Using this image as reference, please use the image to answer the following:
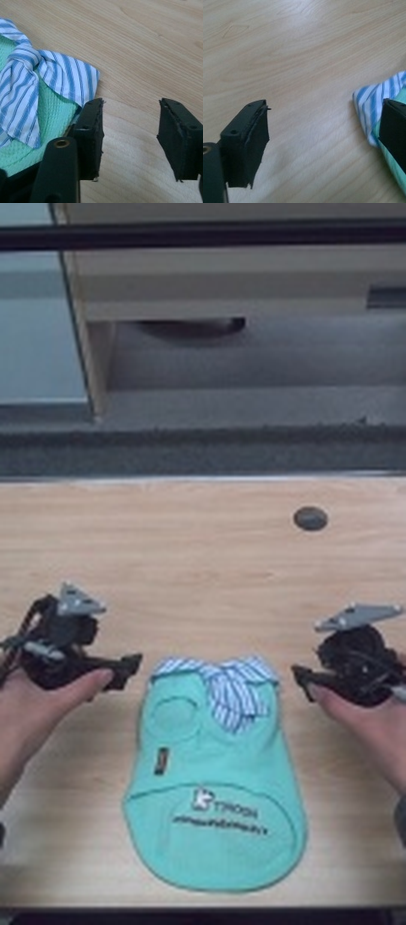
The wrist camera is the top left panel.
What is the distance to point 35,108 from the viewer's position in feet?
0.458

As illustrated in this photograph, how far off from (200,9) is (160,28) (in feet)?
0.175

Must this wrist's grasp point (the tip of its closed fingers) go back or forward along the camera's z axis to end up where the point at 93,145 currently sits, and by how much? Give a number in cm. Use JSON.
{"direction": "back", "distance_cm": 3.6}

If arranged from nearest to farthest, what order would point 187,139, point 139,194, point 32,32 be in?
point 187,139
point 139,194
point 32,32

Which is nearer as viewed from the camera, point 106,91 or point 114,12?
point 106,91

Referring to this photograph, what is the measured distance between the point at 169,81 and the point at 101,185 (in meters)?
0.101

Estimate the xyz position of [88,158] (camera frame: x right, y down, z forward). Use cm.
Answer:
(-0.5, 2.4, 7.6)

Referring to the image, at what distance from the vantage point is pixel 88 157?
0.250 feet

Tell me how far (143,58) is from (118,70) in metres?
0.028

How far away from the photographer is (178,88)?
0.506 ft

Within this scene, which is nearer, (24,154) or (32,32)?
(24,154)

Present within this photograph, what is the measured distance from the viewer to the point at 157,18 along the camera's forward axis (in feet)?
0.627

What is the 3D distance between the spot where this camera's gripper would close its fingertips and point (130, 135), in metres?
0.037

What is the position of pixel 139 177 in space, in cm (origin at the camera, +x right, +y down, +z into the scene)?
(2.7, 5.3, 12.8)

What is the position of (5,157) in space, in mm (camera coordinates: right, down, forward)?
(-70, 41, 141)

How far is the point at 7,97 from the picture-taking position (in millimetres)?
142

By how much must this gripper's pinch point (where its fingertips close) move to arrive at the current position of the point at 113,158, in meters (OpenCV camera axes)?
(-0.009, 0.036, 0.024)

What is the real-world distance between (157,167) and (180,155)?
61 millimetres

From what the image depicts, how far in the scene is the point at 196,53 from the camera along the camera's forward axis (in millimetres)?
167

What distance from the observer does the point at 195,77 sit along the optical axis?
157 millimetres

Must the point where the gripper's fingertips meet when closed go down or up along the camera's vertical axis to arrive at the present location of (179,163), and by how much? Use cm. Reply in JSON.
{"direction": "down", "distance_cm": 2.0}

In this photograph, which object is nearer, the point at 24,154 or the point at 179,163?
the point at 179,163

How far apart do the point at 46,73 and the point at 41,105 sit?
0.090ft

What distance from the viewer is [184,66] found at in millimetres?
163

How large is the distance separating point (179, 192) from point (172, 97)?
2.85 inches

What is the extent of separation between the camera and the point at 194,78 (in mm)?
157

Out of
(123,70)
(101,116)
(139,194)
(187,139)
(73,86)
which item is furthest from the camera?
(123,70)
